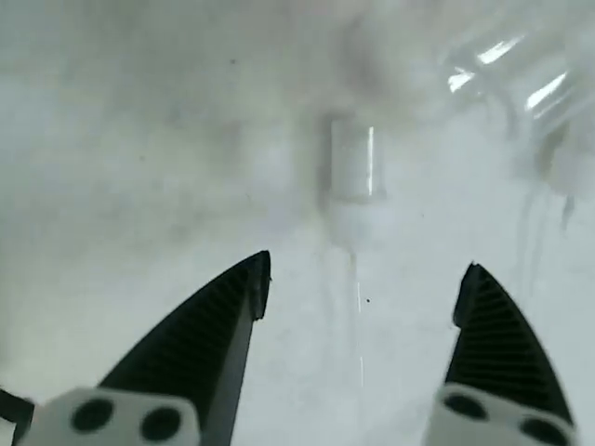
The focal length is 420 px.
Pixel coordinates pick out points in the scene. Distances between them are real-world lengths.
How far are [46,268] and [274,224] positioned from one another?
84mm

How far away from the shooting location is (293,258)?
0.553ft

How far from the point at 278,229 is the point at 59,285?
0.083 m

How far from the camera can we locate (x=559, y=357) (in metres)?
0.218

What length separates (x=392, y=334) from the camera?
7.39 inches

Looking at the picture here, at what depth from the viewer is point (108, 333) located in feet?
0.535

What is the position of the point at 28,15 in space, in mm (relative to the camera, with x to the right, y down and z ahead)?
(-85, -64, 127)

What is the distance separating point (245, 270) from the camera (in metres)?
0.127

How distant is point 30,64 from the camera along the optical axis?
13.2 centimetres

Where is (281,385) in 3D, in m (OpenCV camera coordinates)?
(-0.010, 0.071, 0.185)

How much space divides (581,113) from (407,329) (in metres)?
0.117

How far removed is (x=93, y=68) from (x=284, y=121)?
2.52 inches

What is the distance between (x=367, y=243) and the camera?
0.564 feet

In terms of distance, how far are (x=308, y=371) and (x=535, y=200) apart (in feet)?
0.407

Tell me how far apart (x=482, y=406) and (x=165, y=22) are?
0.137 metres

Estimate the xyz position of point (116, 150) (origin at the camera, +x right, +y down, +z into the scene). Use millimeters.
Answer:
(-65, -25, 145)

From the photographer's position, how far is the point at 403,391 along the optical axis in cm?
20.0

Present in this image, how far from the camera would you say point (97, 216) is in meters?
0.151
